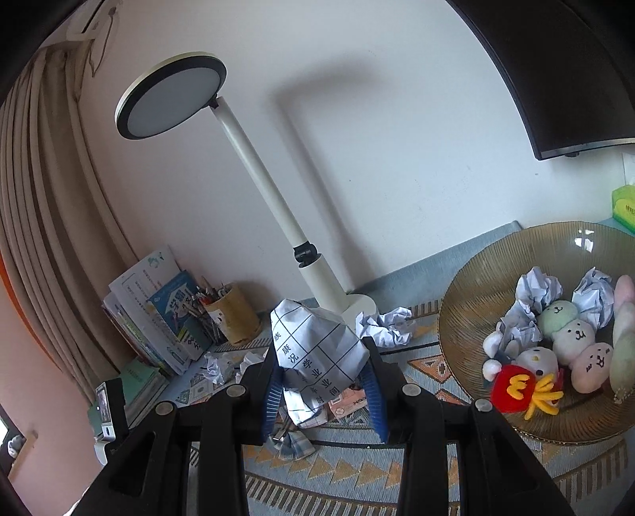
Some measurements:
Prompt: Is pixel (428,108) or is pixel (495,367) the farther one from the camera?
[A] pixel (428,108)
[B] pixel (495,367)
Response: A

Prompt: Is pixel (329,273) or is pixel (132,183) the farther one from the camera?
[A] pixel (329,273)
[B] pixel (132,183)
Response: B

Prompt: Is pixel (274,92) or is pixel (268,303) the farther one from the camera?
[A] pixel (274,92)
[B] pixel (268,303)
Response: B

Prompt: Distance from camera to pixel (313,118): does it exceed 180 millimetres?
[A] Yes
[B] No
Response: A

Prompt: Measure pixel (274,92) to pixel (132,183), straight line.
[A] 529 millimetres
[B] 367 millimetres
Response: A

